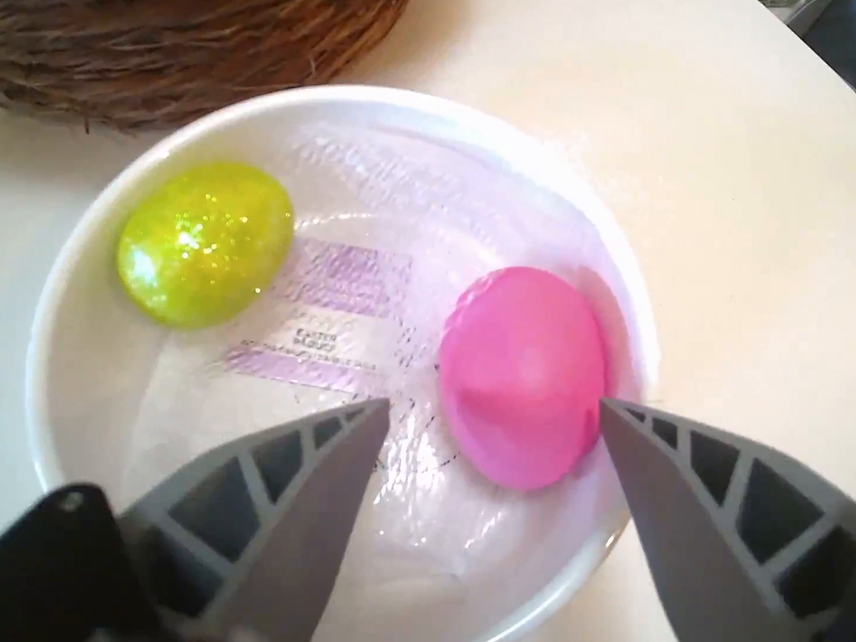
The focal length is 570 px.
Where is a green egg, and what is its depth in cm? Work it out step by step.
Pixel: (205, 242)
Edges: (140, 306), (273, 177)
Span in pixels = sqrt((273 - 140)**2 + (306 - 177)**2) = 185 px
Physical span ~ 4.2 cm
Depth = focal length * physical span / span in pixels = 570 * 4.2 / 185 = 12.9 cm
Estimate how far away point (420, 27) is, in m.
0.246
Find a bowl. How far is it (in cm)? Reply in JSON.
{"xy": [415, 193], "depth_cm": 16.9}
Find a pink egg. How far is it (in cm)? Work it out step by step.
Pixel: (519, 351)
Edges: (523, 267), (523, 489)
Span in pixels = 489 - 267 = 222 px
Physical span ~ 5.1 cm
Depth = focal length * physical span / span in pixels = 570 * 5.1 / 222 = 13.1 cm
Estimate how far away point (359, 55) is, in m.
0.221
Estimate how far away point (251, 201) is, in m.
0.132
